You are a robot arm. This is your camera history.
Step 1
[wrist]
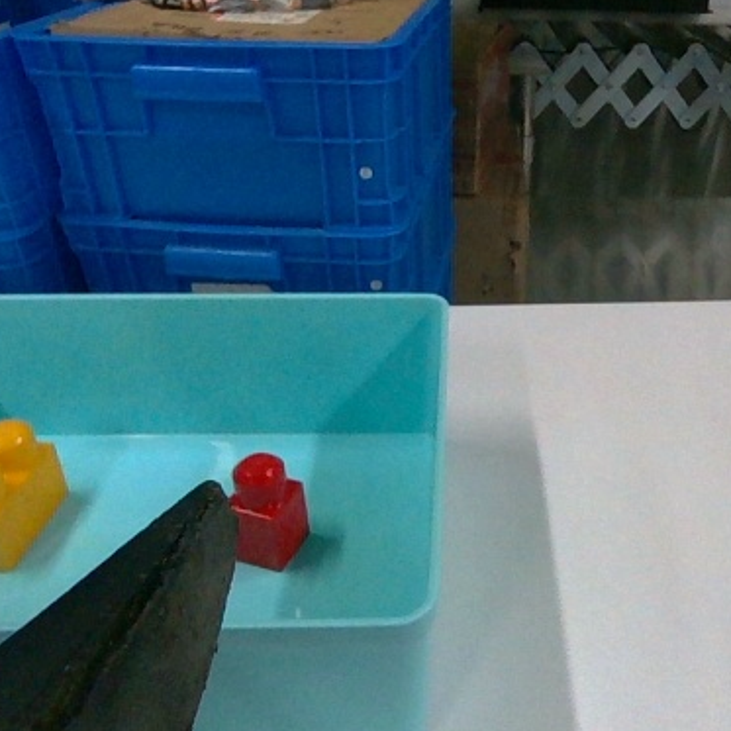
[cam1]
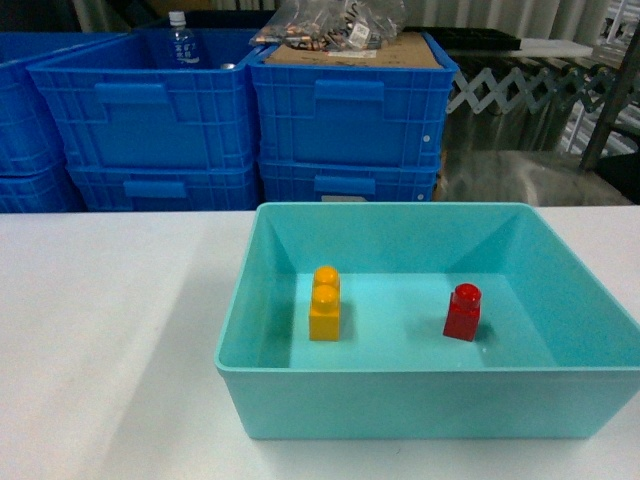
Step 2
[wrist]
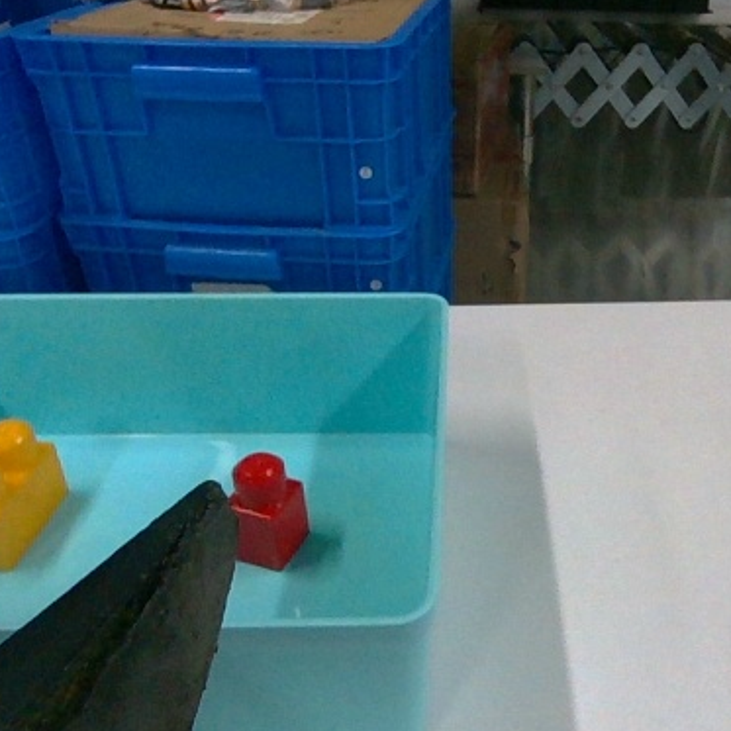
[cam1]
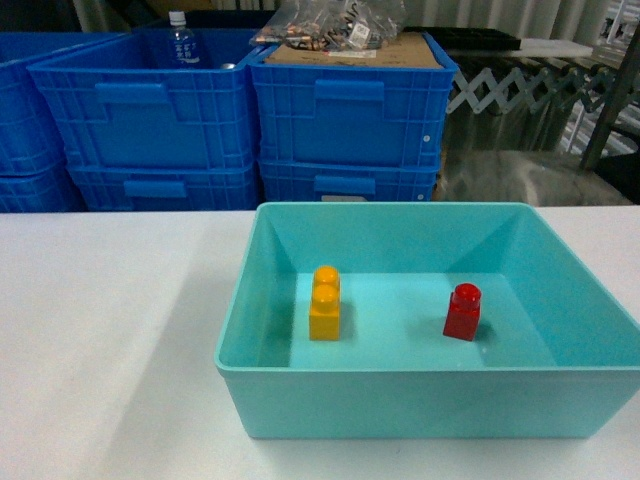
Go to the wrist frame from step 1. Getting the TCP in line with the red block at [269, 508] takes 11.9 cm left and 21.0 cm down.
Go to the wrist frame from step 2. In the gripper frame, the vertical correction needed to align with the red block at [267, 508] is 21.0 cm down.
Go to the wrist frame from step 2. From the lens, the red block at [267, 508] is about 39.3 cm away.
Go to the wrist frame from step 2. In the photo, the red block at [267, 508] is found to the left of the gripper.
